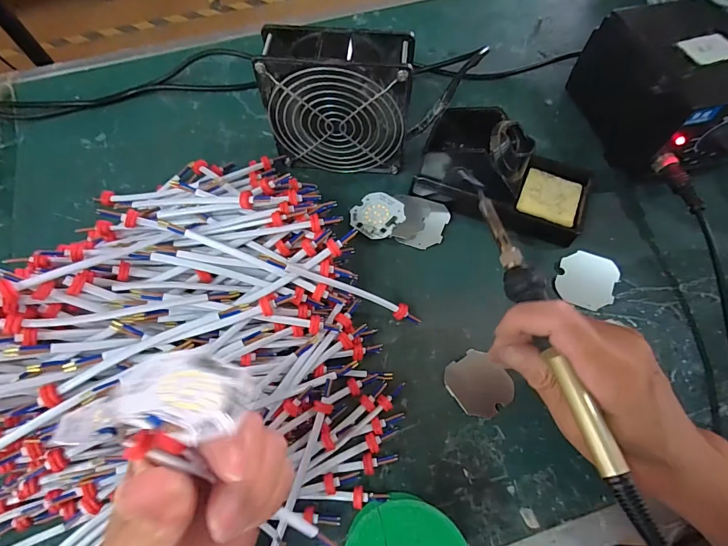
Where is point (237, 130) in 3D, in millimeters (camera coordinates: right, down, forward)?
(-134, -151, 407)

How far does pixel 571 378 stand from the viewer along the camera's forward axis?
0.203m

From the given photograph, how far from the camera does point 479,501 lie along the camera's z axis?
0.879 feet

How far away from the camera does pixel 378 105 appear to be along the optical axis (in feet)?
1.002

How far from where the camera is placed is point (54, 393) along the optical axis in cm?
22.5

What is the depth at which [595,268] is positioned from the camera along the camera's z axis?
32.7cm

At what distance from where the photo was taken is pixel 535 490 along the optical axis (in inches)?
10.64

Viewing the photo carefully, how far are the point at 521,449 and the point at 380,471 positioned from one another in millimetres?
104

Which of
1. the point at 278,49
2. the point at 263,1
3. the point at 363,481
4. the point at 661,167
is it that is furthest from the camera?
the point at 263,1

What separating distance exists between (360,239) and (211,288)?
13.5cm

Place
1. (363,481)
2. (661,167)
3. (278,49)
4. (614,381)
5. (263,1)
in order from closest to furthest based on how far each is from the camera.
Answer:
(614,381)
(363,481)
(278,49)
(661,167)
(263,1)

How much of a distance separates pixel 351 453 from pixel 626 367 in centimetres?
18.1

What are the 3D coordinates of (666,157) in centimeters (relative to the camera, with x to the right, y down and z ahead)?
(26.4, -10.1, 33.6)

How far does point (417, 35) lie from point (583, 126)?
8.68 inches

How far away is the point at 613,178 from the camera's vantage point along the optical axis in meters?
0.364

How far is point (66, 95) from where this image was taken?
427mm

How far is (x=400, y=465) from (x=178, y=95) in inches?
17.10

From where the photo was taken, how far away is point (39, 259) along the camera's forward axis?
0.249 m

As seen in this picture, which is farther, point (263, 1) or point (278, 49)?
point (263, 1)

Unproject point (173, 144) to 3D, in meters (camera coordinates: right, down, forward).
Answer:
(-0.196, -0.132, 0.395)

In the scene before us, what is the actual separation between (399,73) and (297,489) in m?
0.298

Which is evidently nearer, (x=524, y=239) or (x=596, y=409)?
(x=596, y=409)

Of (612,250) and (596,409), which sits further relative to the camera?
(612,250)
